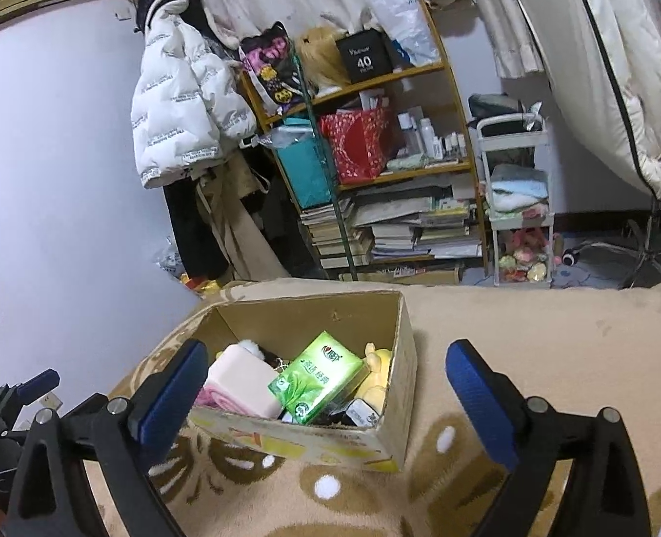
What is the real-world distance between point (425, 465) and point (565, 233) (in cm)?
117.6

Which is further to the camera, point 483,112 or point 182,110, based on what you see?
point 182,110

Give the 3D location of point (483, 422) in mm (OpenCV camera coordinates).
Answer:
(47, 48, 75)

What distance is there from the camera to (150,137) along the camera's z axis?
30.50 inches

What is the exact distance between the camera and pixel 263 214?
1.25 metres

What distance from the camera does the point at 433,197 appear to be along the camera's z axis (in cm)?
100.7

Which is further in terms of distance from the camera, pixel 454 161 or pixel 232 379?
pixel 454 161

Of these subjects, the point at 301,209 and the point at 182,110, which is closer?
the point at 182,110

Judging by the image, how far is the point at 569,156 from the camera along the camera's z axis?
83.4 cm

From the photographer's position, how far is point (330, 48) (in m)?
0.80

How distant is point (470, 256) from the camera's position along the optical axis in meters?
0.98

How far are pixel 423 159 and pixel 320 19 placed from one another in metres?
0.69

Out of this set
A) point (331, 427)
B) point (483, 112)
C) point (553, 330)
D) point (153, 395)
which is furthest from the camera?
point (483, 112)

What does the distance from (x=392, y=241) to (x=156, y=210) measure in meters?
1.04

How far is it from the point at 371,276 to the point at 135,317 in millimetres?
1047

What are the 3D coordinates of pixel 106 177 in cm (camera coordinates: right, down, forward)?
(-96.1, -38.0, 98.7)

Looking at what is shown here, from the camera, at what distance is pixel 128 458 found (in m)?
0.05

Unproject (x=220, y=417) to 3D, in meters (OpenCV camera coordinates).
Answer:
(-0.100, 0.138, 0.239)

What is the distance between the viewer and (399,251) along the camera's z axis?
1.11m

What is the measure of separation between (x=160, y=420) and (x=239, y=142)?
3.518ft

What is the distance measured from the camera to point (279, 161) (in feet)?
3.36

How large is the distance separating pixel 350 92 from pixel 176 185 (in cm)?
72.5

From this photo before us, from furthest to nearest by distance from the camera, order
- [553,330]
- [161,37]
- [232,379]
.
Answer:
1. [161,37]
2. [553,330]
3. [232,379]
